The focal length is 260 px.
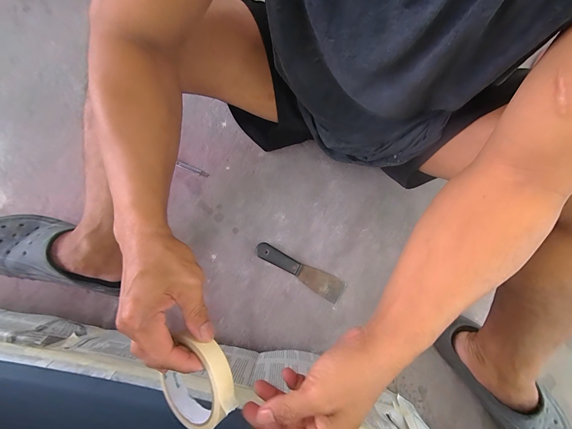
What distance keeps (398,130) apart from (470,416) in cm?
55.8

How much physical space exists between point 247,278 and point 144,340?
335 mm

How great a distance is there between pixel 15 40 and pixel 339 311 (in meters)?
1.031

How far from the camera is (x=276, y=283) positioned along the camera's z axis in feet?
1.785

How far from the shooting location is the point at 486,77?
0.239 meters

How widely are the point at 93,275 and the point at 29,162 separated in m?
0.334

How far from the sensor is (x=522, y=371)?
1.316 feet

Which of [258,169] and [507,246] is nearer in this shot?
[507,246]

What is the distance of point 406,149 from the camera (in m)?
0.416

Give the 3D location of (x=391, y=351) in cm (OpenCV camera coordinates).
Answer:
(9.0, 11.7, 22.2)

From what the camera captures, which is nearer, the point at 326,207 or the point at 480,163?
the point at 480,163

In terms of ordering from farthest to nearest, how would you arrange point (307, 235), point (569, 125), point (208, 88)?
point (307, 235)
point (208, 88)
point (569, 125)

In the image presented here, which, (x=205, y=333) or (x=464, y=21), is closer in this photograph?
(x=464, y=21)

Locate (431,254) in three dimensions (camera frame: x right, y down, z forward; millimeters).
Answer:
(139, 38, 249)

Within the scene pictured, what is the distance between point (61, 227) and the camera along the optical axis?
1.549 feet

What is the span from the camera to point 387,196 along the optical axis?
0.581 m

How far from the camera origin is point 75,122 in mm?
626

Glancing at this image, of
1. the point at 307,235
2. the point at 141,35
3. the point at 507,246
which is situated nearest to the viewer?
the point at 507,246

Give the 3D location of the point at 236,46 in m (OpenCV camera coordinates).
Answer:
(-0.070, -0.238, 0.368)

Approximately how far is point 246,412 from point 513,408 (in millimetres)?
472

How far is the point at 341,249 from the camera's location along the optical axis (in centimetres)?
56.2

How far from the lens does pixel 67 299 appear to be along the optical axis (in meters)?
0.526

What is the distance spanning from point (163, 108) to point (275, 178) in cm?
32.9
